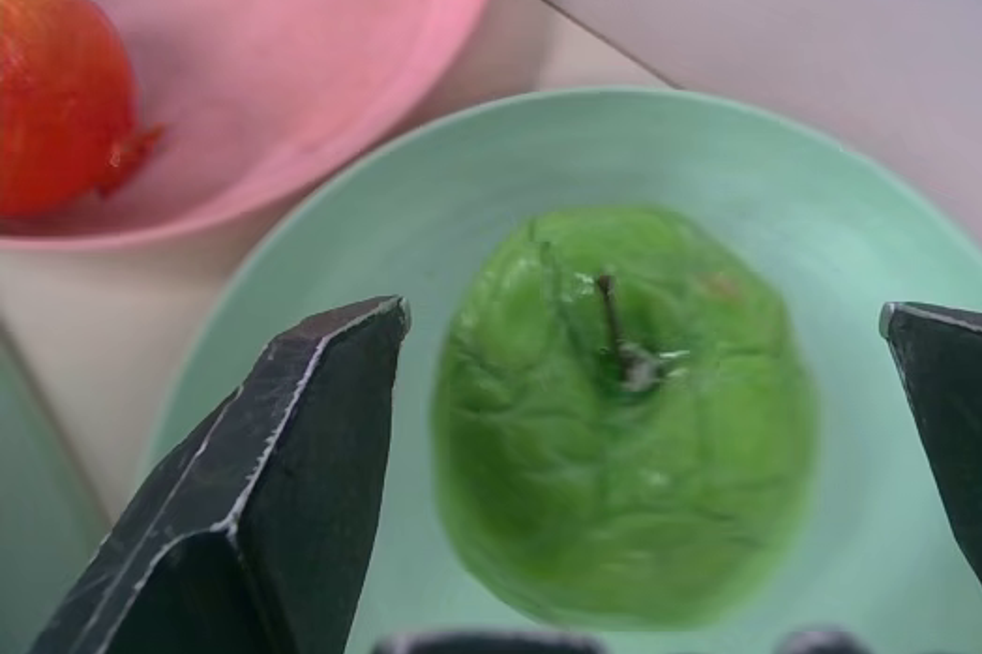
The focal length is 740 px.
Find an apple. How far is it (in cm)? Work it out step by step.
Pixel: (630, 409)
Edges: (431, 417), (816, 417)
Span in the image = 816 - 431 = 385 px
True span ~ 5.7 cm
Depth = focal length * true span / span in the image = 740 * 5.7 / 385 = 11.0 cm
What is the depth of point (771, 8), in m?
0.239
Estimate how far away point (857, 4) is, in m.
0.243
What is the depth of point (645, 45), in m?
0.228
